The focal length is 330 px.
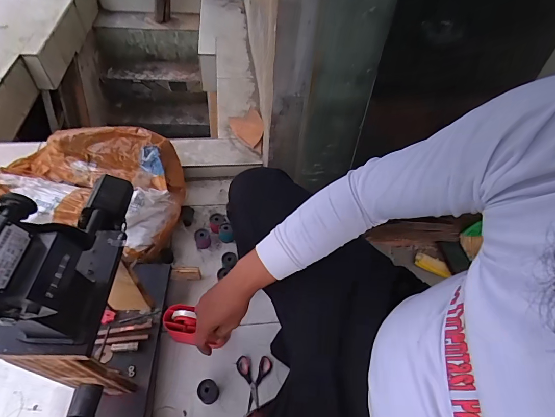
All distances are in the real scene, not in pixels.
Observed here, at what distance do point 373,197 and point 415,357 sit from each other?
20.1cm

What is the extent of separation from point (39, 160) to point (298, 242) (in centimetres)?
92.2

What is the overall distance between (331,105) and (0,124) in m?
1.379

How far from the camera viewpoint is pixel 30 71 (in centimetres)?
151.0

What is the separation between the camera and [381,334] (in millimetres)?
437

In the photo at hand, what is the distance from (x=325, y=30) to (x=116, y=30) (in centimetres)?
213.5

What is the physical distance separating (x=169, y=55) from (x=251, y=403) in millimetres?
2370

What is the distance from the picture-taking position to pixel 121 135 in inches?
37.48

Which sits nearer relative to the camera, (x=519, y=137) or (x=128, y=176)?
(x=519, y=137)

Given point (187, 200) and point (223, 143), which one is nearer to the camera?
point (187, 200)

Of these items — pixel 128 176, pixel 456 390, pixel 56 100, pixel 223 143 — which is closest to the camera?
pixel 456 390

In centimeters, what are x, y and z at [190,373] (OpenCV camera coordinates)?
(-20.5, 38.9, 77.2)

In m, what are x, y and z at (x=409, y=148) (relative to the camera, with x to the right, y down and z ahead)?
(0.173, -0.078, 0.427)

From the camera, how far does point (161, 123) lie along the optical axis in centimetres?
236.1

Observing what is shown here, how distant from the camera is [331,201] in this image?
51.2 cm

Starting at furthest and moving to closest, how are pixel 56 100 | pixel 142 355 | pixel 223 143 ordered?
pixel 56 100
pixel 223 143
pixel 142 355

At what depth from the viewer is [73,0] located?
1.824m

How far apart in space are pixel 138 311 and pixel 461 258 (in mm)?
923

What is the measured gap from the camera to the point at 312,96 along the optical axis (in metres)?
0.753

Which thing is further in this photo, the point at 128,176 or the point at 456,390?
the point at 128,176

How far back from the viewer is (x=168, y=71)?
2.248 meters

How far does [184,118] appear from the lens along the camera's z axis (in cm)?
241.1

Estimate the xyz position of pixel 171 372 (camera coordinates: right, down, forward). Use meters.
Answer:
(-0.249, 0.384, 0.770)
